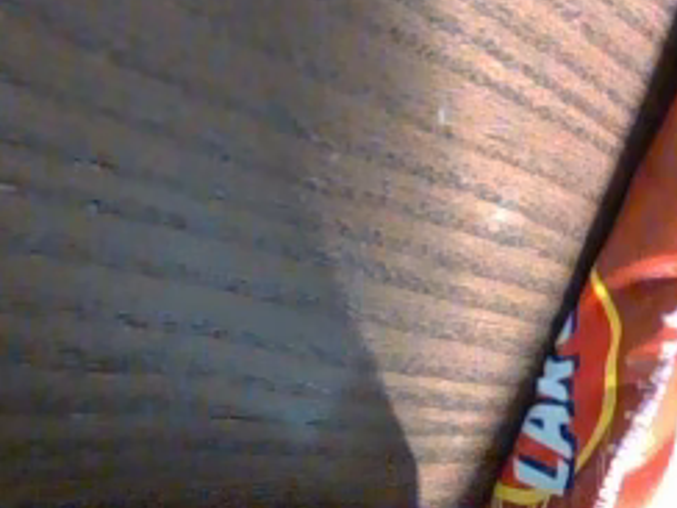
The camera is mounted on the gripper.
Point (456, 284) is how far from the camera, in inches?
3.8 inches
Estimate the distance from the camera to point (670, 384). (Unit: inches)
4.3 inches
Estimate the distance that separates point (670, 384) and point (159, 334). (Unit: inches)
2.7 inches
Estimate how far from the lens point (478, 159) is. (Unit: inches)
3.7 inches
Depth reading at point (159, 334), in inches?
2.8 inches
